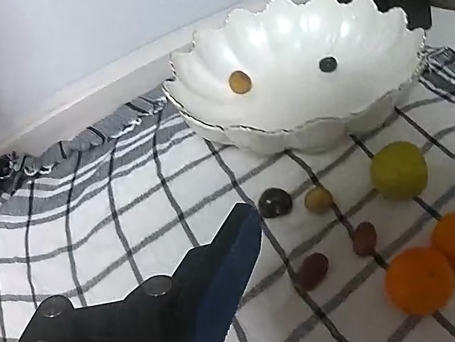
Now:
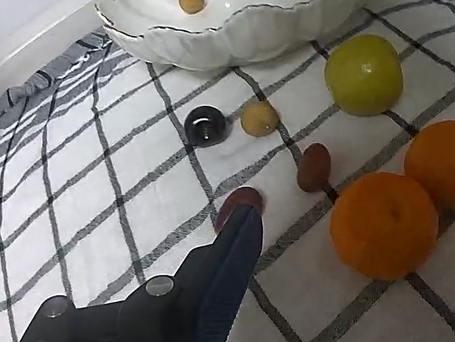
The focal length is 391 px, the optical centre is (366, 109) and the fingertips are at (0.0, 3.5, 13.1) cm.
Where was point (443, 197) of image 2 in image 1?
out of view
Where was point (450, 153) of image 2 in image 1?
out of view
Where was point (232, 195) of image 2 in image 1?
[304, 259]
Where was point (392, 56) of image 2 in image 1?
[417, 151]
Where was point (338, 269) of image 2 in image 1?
[384, 309]
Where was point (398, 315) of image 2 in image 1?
[427, 338]
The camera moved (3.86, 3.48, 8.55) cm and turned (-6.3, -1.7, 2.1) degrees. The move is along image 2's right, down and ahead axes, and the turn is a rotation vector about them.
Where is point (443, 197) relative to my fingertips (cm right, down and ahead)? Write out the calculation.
In image 1: out of view, so can't triangulate
Estimated depth: about 17.3 cm
Right of the camera = (x - centre x) * depth / focal length = (443 - 366) * 17.3 / 391 = 3.4 cm
Down from the camera = (y - centre y) * depth / focal length = (197 - 109) * 17.3 / 391 = 3.9 cm
From the fingertips = (right, down, depth) - fingertips = (3.4, 3.9, 17.3) - (0.0, 3.5, 13.1) = (3.4, 0.4, 4.2) cm
If I closed now, would that point be between the fingertips? no
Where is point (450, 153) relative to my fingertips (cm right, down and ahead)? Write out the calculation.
In image 1: out of view, so can't triangulate
Estimated depth: about 17.5 cm
Right of the camera = (x - centre x) * depth / focal length = (450 - 366) * 17.5 / 391 = 3.8 cm
Down from the camera = (y - centre y) * depth / focal length = (153 - 109) * 17.5 / 391 = 2.0 cm
From the fingertips = (right, down, depth) - fingertips = (3.8, 2.0, 17.5) - (0.0, 3.5, 13.1) = (3.8, -1.5, 4.4) cm
If I closed now, would that point be between the fingertips? no
